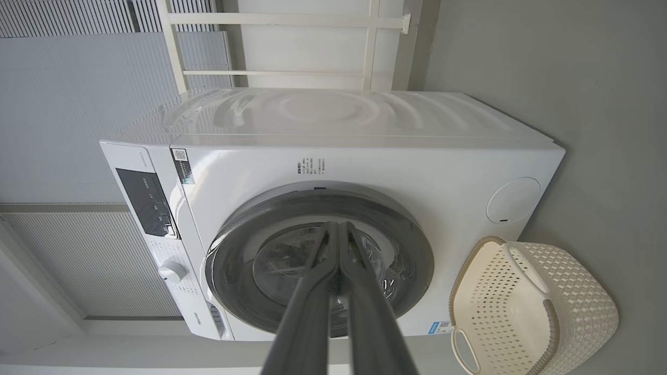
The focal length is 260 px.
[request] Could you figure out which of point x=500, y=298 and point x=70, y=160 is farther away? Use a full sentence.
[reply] Between point x=500, y=298 and point x=70, y=160, the more distant from the lens is point x=70, y=160.
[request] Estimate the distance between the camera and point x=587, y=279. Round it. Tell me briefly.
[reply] Measured from the camera, point x=587, y=279 is 38cm away.
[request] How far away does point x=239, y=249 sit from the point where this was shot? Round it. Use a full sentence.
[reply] From where the picture was taken, point x=239, y=249 is about 47cm away.
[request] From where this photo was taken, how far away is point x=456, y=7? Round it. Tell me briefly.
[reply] The image puts point x=456, y=7 at a depth of 81cm.
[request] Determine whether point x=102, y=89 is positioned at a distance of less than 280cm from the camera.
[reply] Yes.
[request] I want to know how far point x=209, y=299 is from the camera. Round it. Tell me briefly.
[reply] In this image, the depth of point x=209, y=299 is roughly 60cm.
